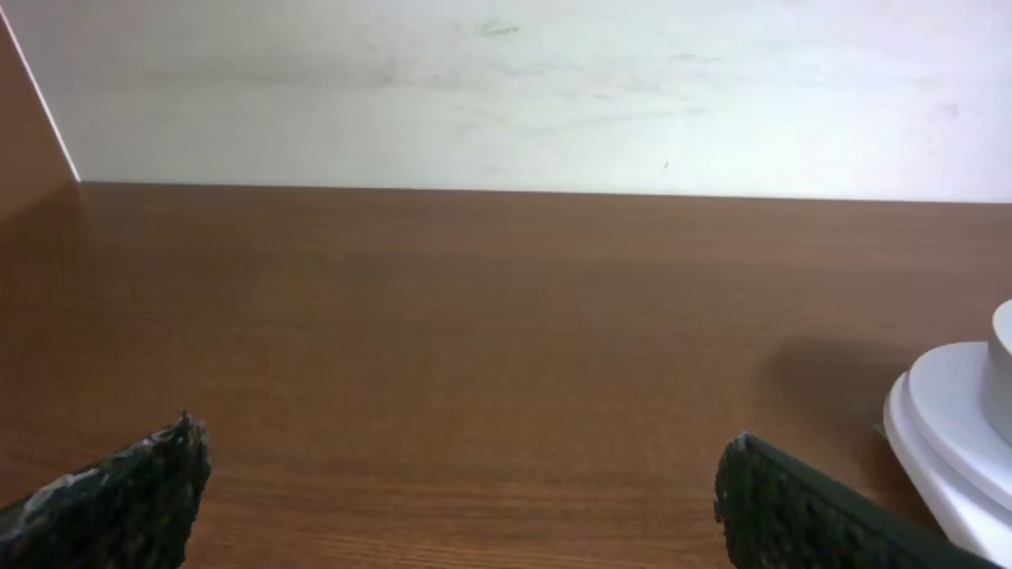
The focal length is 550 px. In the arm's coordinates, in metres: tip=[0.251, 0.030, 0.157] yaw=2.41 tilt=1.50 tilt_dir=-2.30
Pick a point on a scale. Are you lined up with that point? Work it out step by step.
Scale: pixel (950, 398)
Going straight down, the gripper lands: below the image
Offset right in the image ≈ 0.243 m
Offset up in the image ≈ 0.142 m
Image right, in the arm's axes = (cos(yaw), sin(yaw)) = (cos(2.41), sin(2.41)) = (-0.744, 0.668)
Image up, in the arm's axes = (-sin(yaw), cos(yaw)) = (-0.668, -0.744)
Move = offset right × image right + offset up × image up = 0.243 × (-0.744, 0.668) + 0.142 × (-0.668, -0.744) = (-0.276, 0.057) m
Target = tip + move = (0.251, 0.030) + (-0.276, 0.057) = (-0.025, 0.087) m
Length of the move = √((-0.276)² + 0.057²) = 0.282 m
Lined up (within 0.02 m)? 0.282 ≥ 0.02, so no
